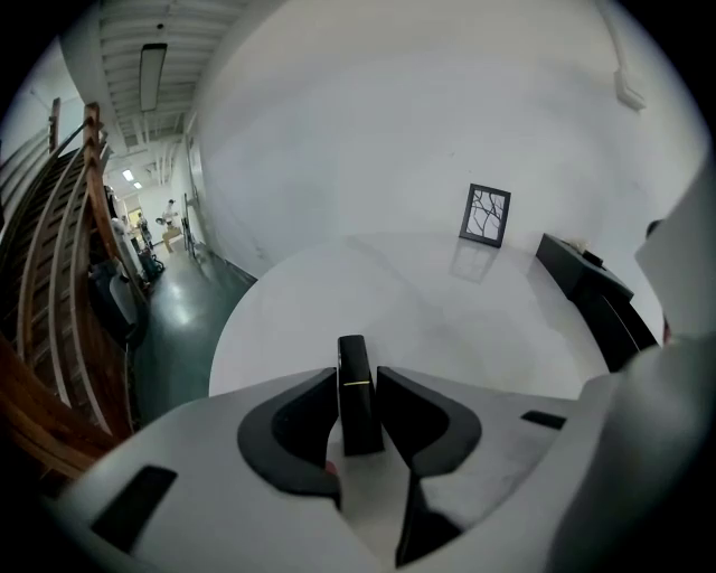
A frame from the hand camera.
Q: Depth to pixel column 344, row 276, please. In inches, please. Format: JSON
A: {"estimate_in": 9.2}
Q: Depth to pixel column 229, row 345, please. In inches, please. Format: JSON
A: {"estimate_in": 5.2}
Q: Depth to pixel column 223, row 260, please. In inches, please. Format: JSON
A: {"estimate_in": 83.6}
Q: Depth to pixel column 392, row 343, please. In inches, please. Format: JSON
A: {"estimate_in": 5.5}
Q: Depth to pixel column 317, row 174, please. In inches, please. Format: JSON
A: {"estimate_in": 24.7}
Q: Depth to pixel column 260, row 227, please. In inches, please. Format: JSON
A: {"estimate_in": 42.5}
